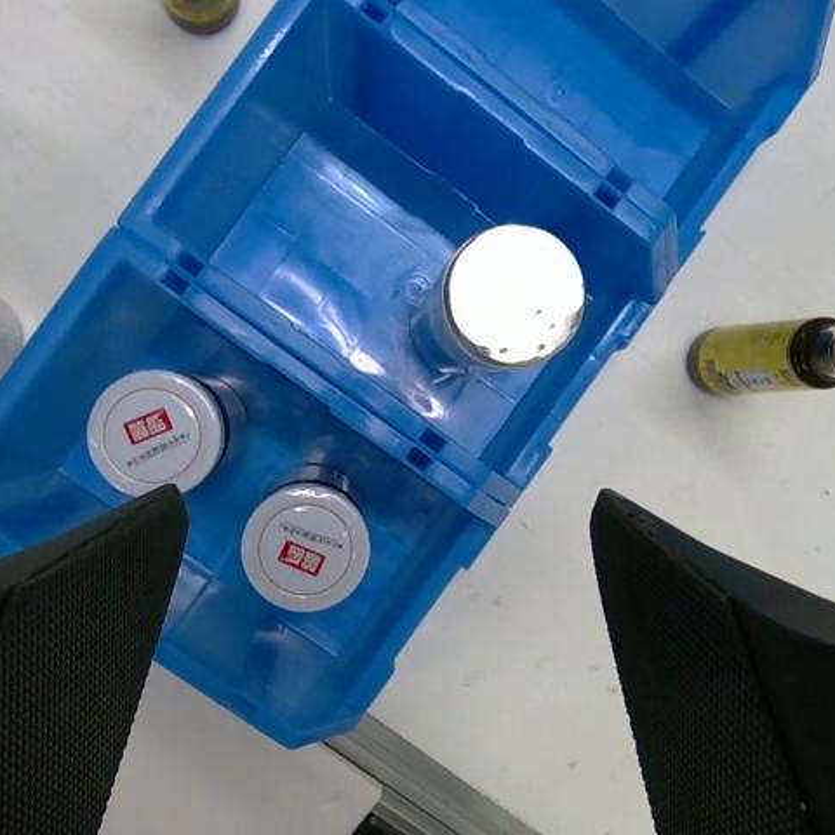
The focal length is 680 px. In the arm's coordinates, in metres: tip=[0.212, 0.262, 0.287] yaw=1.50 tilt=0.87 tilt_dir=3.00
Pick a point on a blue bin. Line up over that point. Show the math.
Blue bin: pixel (373, 131)
Spot straight below the gripper: (366, 445)
Gap right in the picture: about 0.002 m
Gap up in the picture: about 0.190 m
Picture right, in the arm's axes = (cos(yaw), sin(yaw)) = (cos(1.50), sin(1.50)) = (0.071, 0.997)
Picture up, in the arm's axes = (-sin(yaw), cos(yaw)) = (-0.997, 0.071)
Move = gap right * picture right + gap up * picture up = 0.002 * (0.071, 0.997) + 0.190 * (-0.997, 0.071) = (-0.189, 0.015) m
Target = tip + move = (0.212, 0.262) + (-0.189, 0.015) = (0.023, 0.277) m
Length of the move = sqrt((-0.189)^2 + 0.015^2) = 0.190 m
Lined up already (within 0.02 m)? 0.190 >= 0.02, so no
